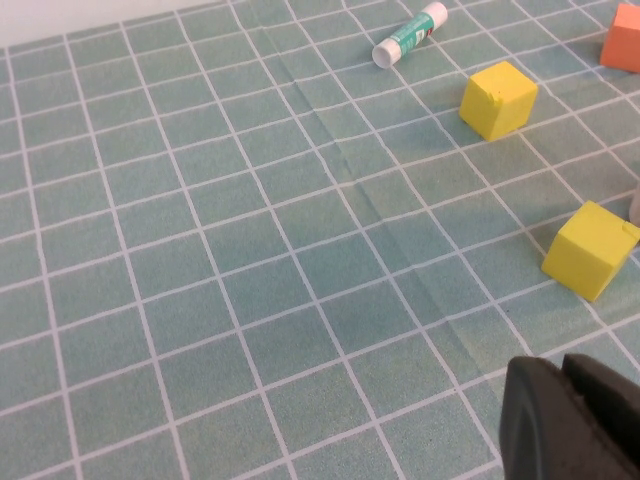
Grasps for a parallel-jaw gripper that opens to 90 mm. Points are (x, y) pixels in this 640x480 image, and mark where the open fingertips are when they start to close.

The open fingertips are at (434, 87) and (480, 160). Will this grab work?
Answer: No

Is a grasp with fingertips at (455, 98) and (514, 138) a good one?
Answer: Yes

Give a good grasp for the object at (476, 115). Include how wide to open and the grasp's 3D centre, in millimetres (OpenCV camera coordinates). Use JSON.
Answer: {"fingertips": [[461, 86], [531, 141]], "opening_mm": 75, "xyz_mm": [128, -99, 453]}

